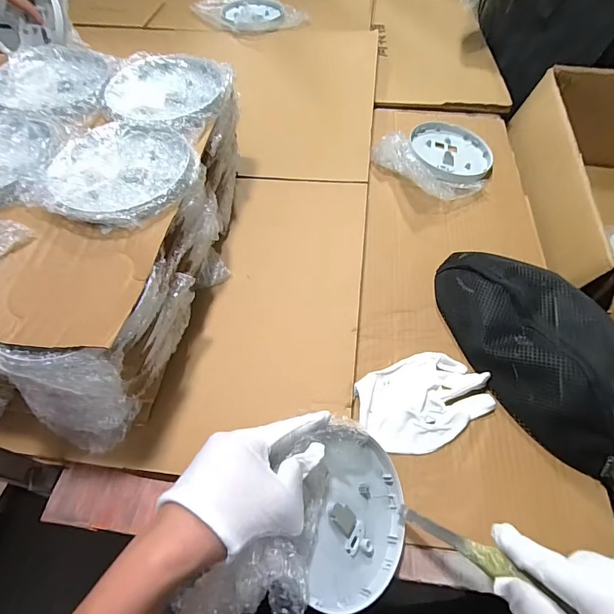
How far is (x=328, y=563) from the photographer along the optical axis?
12.42 inches

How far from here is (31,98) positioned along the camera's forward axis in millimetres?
447

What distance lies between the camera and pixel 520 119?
2.320ft

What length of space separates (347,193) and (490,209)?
0.726 ft

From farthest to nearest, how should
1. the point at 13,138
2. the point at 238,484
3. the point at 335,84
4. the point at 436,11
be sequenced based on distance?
the point at 436,11
the point at 335,84
the point at 13,138
the point at 238,484

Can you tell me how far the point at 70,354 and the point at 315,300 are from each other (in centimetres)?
26.2

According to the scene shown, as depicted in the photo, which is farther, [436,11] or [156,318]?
[436,11]

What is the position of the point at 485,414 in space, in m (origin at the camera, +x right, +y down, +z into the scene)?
(0.191, 0.115, 0.414)

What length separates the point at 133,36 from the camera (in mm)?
813

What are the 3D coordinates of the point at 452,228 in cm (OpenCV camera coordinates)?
(21.0, -11.4, 56.1)

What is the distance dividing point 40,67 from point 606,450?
2.455ft

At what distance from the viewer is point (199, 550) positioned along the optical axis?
241mm

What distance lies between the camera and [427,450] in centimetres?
39.5

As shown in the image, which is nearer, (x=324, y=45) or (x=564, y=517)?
(x=564, y=517)

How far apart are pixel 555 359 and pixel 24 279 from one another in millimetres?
495

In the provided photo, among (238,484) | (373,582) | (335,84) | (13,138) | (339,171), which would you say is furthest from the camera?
(335,84)

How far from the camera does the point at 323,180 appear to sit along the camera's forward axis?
0.577m

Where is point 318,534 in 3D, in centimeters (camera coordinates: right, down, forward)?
(1.0, 18.8, 32.0)

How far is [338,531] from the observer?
0.331m

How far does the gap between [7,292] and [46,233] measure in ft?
0.214

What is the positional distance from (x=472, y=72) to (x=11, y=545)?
4.435 ft

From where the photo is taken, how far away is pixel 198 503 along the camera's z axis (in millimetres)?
250
